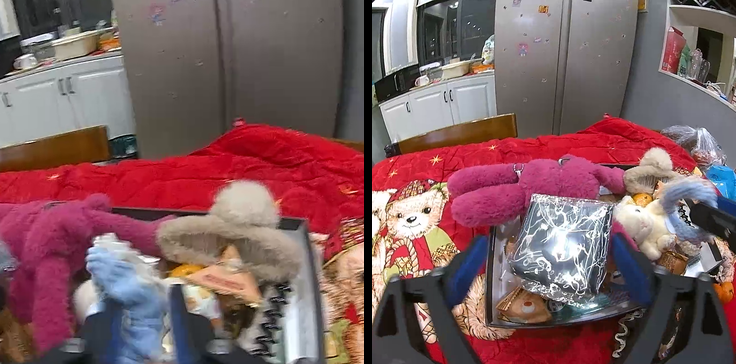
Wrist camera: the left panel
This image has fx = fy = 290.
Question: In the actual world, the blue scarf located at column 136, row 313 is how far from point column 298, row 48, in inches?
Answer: 44.8 inches.

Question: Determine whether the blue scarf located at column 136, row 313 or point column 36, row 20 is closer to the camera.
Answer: The blue scarf located at column 136, row 313.

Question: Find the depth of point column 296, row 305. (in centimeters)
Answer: 20.1 centimeters.

